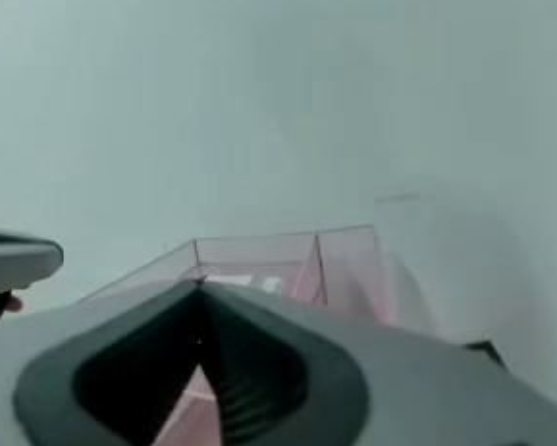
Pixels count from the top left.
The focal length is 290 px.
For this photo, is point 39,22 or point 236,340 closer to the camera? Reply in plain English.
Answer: Point 236,340 is nearer the lens.
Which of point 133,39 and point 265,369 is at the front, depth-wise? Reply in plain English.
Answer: That would be point 265,369.
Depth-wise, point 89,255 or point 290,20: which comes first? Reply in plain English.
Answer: Going with point 290,20.
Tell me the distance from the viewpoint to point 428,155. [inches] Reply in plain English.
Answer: Roughly 18.8 inches.
